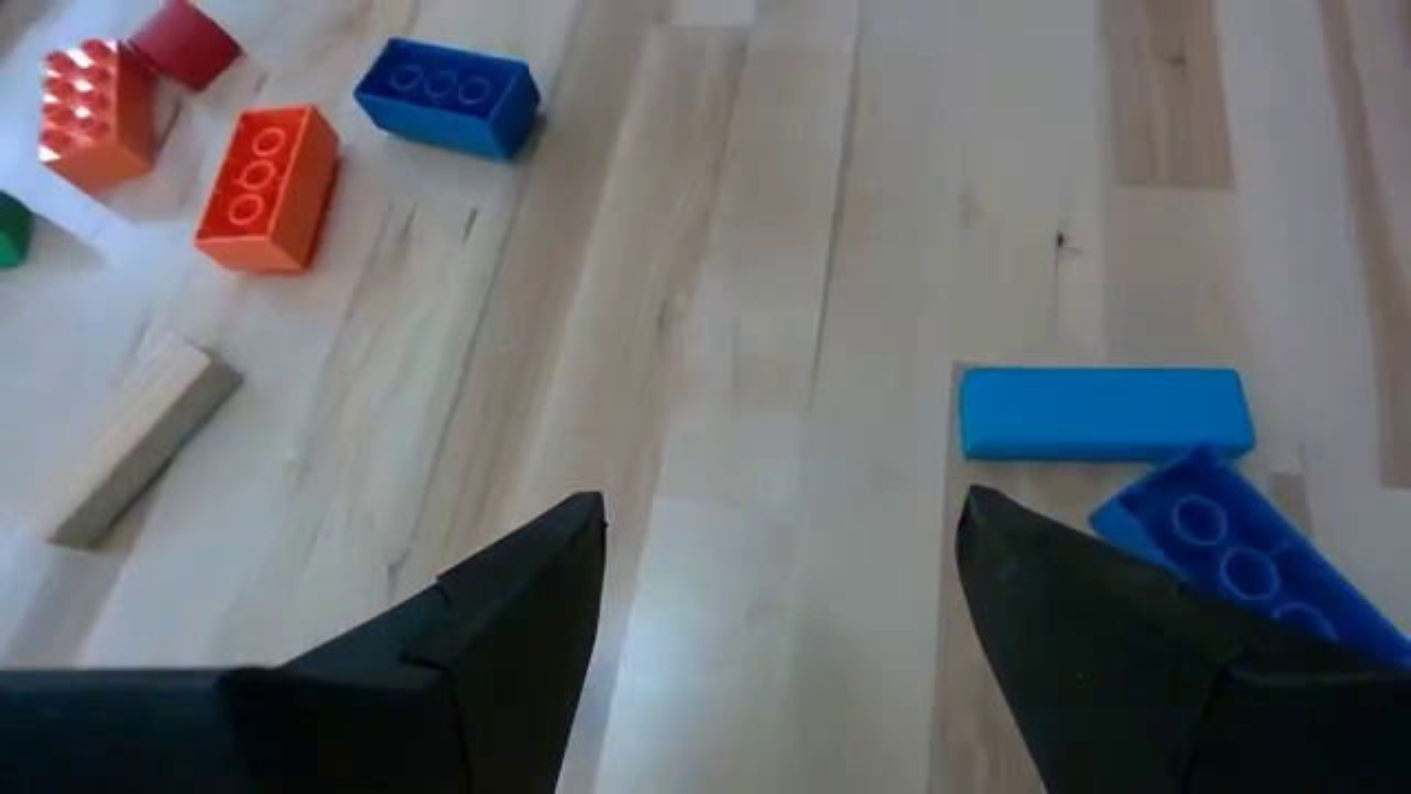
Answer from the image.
Input: Figure out the length of the blue block at 448,98. Give it in cm. A rough figure will do.
Output: roughly 7 centimetres
Input: Before I do anything, I need to know how wide the blue block at 448,98 is. Give it in cm. A rough figure will do.
Output: roughly 4 centimetres
Input: How do the red block at 184,45 and the blue brick at 1193,519 compare, which is closer to the camera?
Output: the blue brick
Input: the depth at the blue block at 448,98? Give it in cm. A rough figure will do.
Output: roughly 28 centimetres
